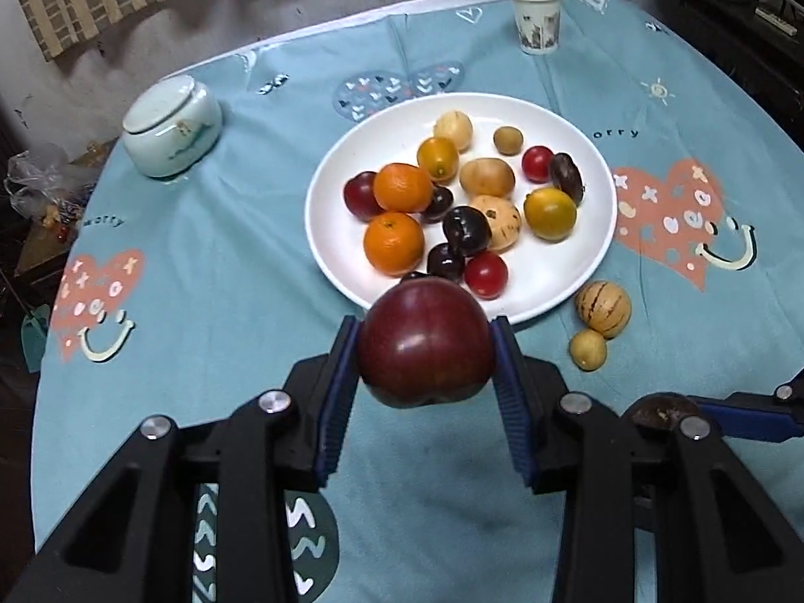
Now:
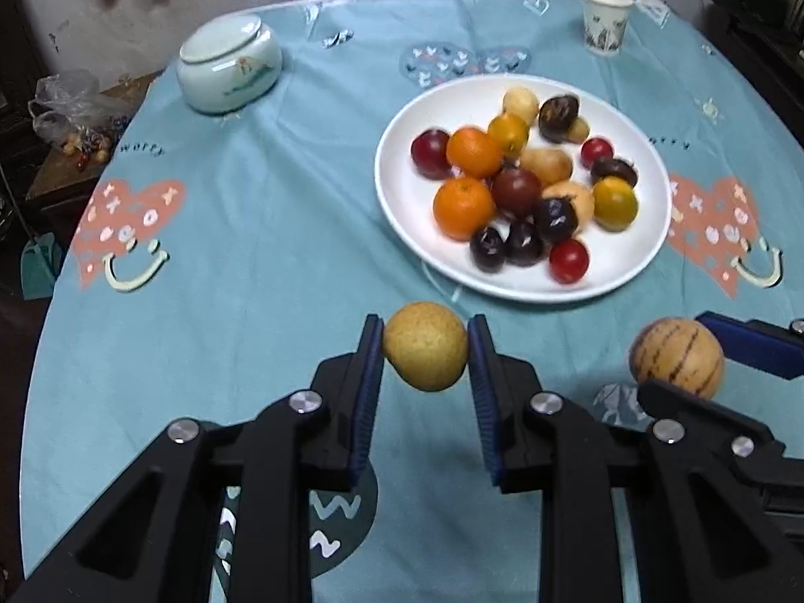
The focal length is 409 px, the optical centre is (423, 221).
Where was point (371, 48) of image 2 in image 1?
[305, 89]
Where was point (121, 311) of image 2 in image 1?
[100, 381]
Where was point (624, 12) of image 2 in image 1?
[554, 6]
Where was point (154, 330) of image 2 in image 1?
[129, 396]
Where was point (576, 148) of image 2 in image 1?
[514, 158]
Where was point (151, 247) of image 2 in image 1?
[119, 317]
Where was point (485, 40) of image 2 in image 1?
[417, 60]
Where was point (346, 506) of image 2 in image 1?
[313, 547]
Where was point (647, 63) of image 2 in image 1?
[588, 54]
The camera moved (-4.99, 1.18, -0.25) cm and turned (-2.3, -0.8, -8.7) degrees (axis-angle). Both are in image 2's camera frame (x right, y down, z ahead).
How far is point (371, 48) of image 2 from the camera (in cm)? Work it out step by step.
Match in image 1: (305, 89)
Lens distortion: too large to triangulate
Depth ≈ 50.0 cm
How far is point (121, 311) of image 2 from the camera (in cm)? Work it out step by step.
Match in image 1: (100, 381)
Lens distortion: too large to triangulate
Depth ≈ 27.6 cm
